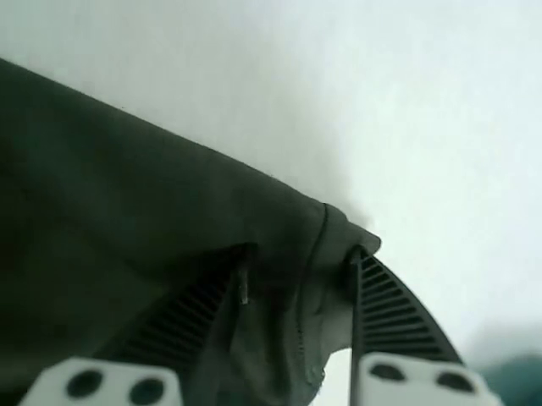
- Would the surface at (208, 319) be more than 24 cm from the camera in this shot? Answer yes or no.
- No
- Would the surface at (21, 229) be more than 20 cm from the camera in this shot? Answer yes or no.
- No
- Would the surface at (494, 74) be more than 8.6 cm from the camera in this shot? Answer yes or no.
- Yes
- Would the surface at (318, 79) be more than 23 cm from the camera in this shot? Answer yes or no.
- No
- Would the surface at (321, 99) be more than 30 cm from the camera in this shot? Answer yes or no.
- No
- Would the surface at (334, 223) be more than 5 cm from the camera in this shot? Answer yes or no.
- Yes
